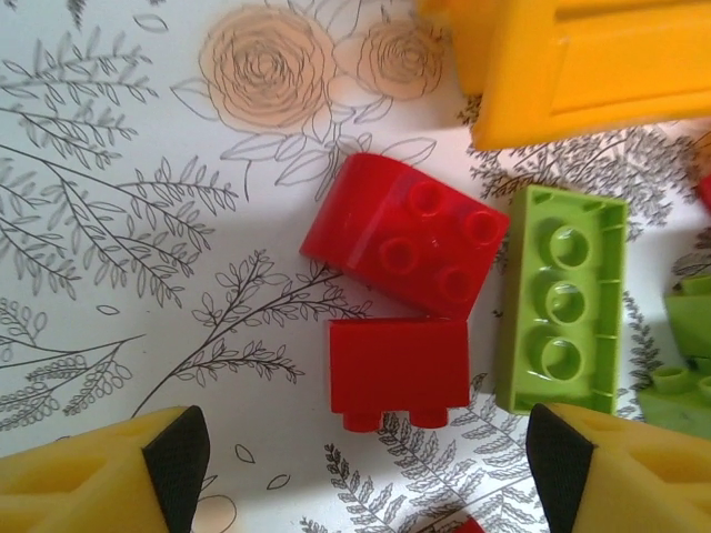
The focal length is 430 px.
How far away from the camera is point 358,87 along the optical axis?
133mm

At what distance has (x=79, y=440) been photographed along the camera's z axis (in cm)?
7.5

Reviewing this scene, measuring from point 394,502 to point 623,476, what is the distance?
7.8 cm

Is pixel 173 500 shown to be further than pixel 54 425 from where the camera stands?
No

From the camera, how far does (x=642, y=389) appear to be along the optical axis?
13.5cm

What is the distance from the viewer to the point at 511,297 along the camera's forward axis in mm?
126

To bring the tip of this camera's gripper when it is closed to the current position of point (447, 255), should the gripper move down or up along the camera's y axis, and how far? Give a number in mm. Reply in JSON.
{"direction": "up", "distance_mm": 37}

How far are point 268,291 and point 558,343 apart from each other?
85 mm

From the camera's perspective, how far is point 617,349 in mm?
121

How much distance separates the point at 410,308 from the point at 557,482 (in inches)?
2.27

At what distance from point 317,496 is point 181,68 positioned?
0.426 feet

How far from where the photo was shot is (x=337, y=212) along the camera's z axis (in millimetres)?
117

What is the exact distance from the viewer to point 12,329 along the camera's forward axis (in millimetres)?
115

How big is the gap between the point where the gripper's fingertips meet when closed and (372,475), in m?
0.039

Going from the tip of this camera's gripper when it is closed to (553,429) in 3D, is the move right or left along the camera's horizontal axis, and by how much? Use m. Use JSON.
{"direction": "right", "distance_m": 0.036}

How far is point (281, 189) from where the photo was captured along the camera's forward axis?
0.417 ft

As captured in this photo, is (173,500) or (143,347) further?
(143,347)

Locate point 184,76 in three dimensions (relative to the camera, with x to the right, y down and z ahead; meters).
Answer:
(-0.051, -0.056, 0.126)

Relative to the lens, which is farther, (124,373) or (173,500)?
(124,373)

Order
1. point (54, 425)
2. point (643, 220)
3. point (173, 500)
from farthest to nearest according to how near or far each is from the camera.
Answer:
point (643, 220) → point (54, 425) → point (173, 500)

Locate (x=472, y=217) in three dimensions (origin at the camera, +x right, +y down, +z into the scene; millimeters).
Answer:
(29, -13, 109)

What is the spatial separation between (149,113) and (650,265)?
163 millimetres

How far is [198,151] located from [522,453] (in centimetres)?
13.1

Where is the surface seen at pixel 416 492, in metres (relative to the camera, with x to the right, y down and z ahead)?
(0.016, 0.065, 0.125)

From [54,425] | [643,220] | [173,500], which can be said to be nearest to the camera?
[173,500]

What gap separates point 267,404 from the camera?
0.122m

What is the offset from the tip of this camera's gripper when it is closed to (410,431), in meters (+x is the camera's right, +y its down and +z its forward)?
(0.013, 0.014, 0.032)
